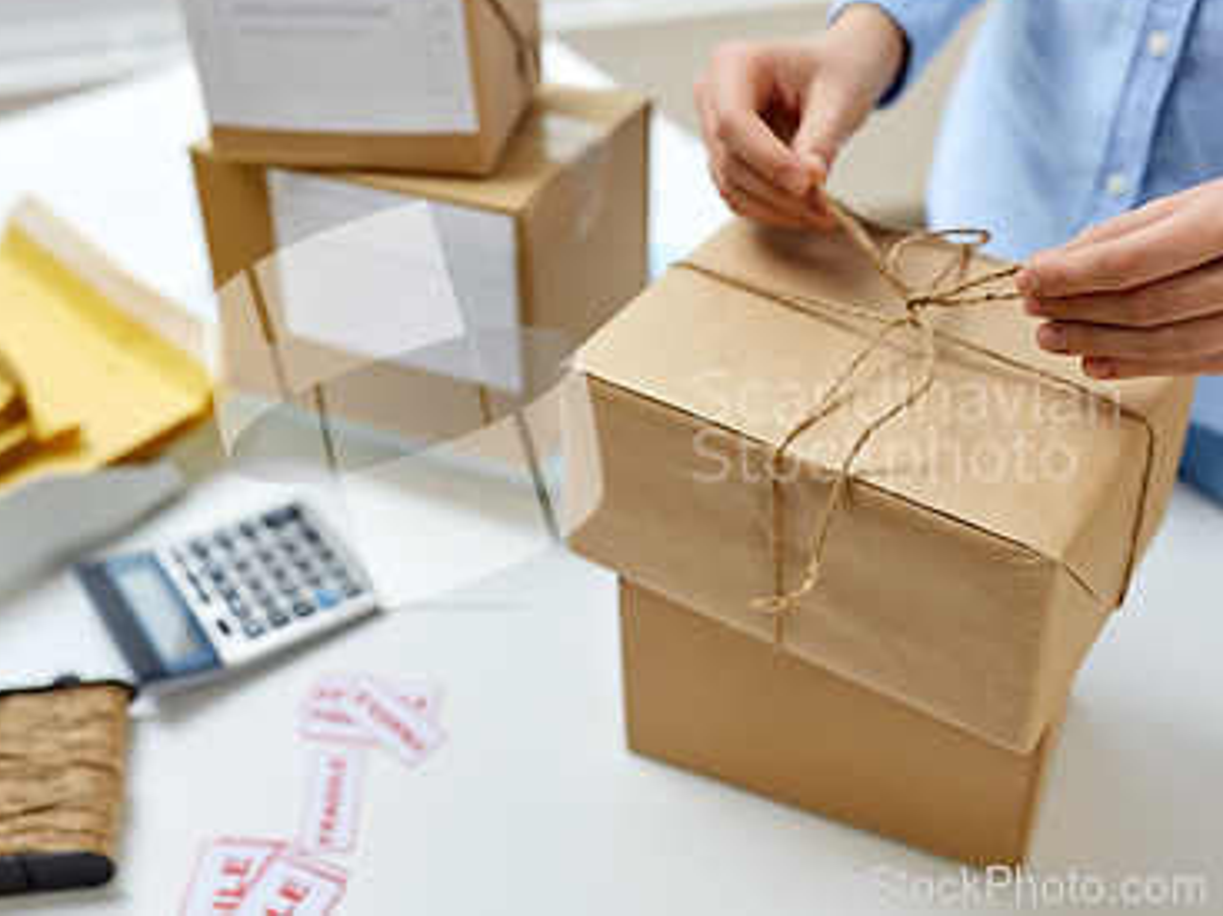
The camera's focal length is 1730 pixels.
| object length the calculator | 0.130 m. |
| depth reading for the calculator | 0.859 m. |
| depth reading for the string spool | 0.750 m. |
